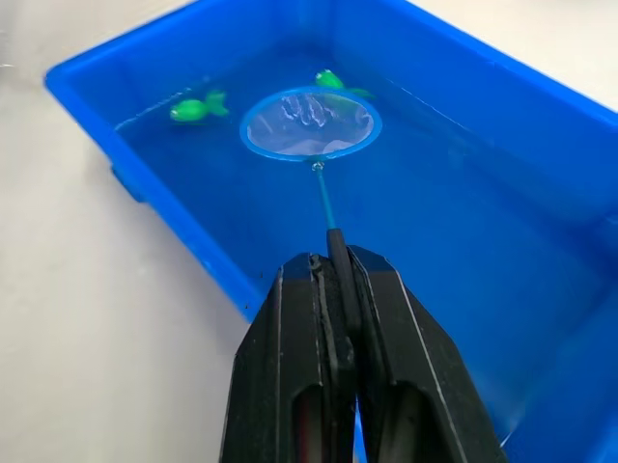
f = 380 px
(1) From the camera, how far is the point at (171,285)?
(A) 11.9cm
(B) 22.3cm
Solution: B
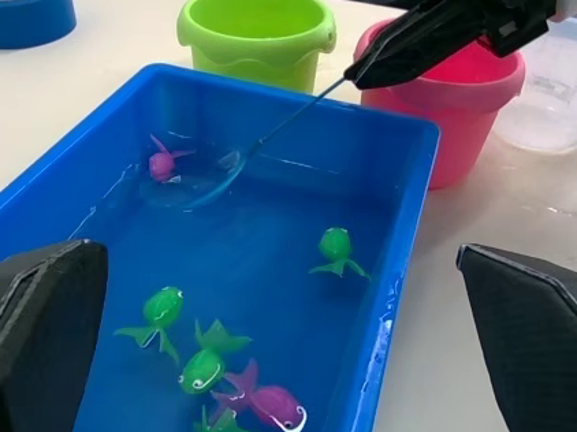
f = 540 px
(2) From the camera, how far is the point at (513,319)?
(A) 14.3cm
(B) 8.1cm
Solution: B
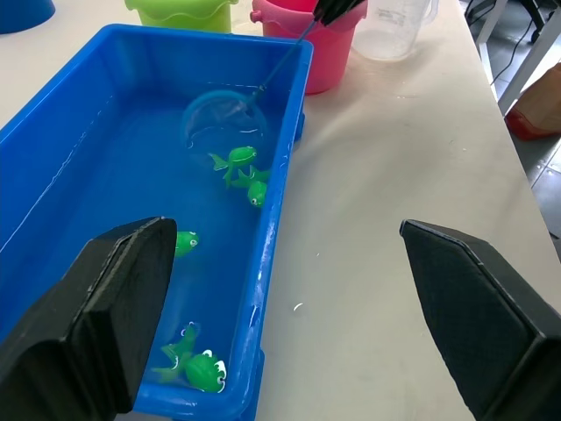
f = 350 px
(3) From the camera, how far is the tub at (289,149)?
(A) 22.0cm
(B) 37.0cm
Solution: A
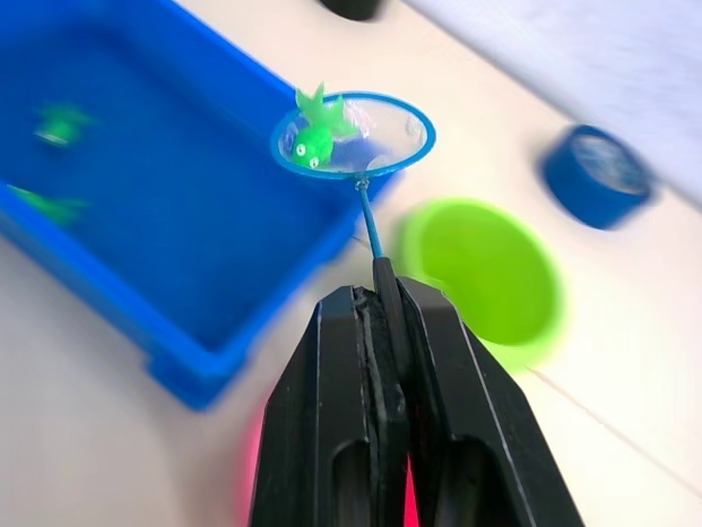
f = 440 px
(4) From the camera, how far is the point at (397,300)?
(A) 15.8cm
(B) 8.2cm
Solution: B
